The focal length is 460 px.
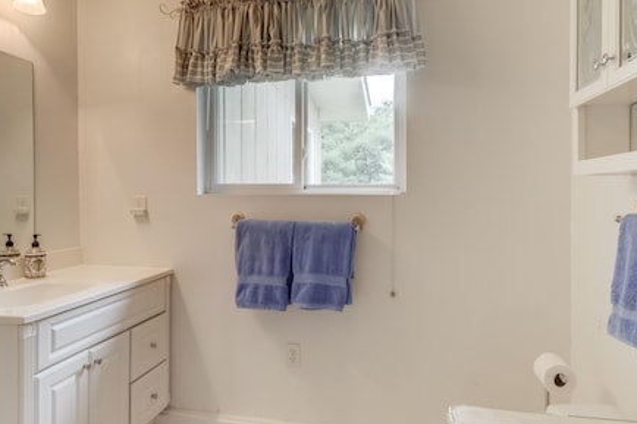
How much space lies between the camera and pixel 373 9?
2103 mm

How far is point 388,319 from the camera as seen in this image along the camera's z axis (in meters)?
2.24

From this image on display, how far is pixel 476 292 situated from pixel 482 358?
298 millimetres

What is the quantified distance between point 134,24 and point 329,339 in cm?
194

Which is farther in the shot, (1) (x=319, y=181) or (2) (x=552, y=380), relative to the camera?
(1) (x=319, y=181)

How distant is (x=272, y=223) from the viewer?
2.20 meters

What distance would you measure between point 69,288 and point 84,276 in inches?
6.9

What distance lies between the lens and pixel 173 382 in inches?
94.4

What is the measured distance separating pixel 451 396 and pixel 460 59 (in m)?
1.54

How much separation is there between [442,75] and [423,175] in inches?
18.1

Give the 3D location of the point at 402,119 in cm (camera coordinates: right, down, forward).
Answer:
(39, -44, 224)

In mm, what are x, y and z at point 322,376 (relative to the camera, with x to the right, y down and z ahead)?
(10, 804, 2289)

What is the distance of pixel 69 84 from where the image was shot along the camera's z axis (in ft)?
7.80

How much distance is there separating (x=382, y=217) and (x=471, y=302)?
55 centimetres

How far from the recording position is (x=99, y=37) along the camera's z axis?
2418 mm

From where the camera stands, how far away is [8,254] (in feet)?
6.53

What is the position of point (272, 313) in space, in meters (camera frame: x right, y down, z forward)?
(-0.24, 0.51, 2.32)

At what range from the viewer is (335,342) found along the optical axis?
2.27 metres

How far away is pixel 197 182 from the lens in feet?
7.71

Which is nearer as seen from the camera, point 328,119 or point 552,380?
point 552,380
